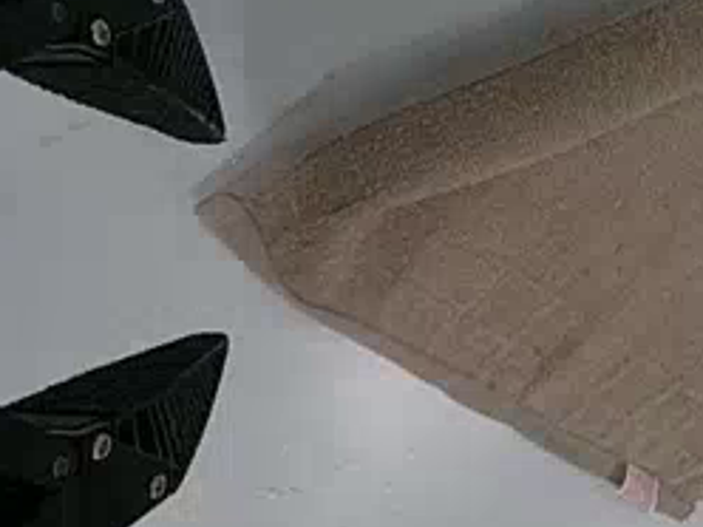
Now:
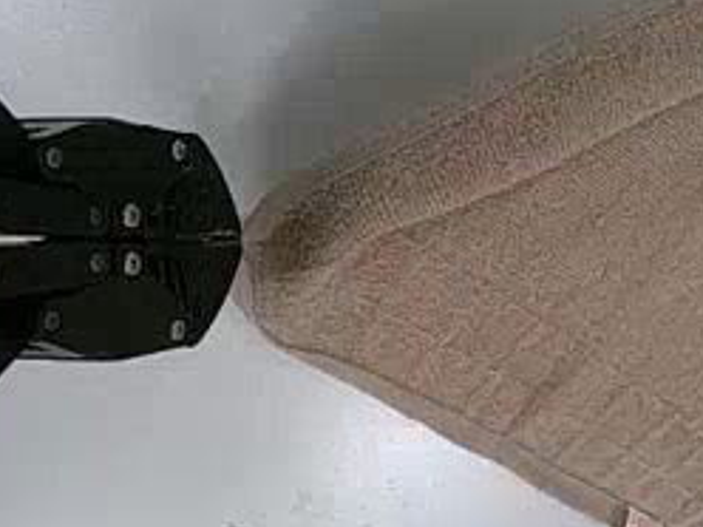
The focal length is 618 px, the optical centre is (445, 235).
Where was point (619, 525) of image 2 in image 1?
[618, 481]
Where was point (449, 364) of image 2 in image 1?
[462, 334]
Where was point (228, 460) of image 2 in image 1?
[252, 423]
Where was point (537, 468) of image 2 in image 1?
[542, 430]
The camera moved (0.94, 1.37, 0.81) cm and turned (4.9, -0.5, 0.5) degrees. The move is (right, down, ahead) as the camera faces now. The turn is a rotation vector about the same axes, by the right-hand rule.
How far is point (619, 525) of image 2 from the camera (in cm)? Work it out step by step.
Match in image 1: (618, 481)
Lens distortion: small
Corrected for the turn = (618, 481) rotated by (-4.9, 0.5, -0.5) degrees = (633, 544)
Parallax in y = 544 - 525 = 19 px
Pixels from centre = 544 - 235 = 309 px
Depth = (focal length * move down - pixels from centre * move ahead) / parallax = (618 * 1.37 - 309 * 0.81) / 19 = (846.66 - 250.29) / 19 = 596.37 / 19 = 31.4 cm
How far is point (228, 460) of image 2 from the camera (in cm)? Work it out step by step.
Match in image 1: (252, 423)
Lens distortion: small
Corrected for the turn = (252, 423) rotated by (-4.9, 0.5, -0.5) degrees = (254, 484)
Parallax in x = 254 - 228 = 26 px
Pixels from centre = 254 - 445 = -191 px
Depth = (focal length * move right - pixels from centre * move ahead) / parallax = (618 * 0.94 - (-191) * 0.81) / 26 = (580.92 - (-154.71)) / 26 = 735.63 / 26 = 28.3 cm
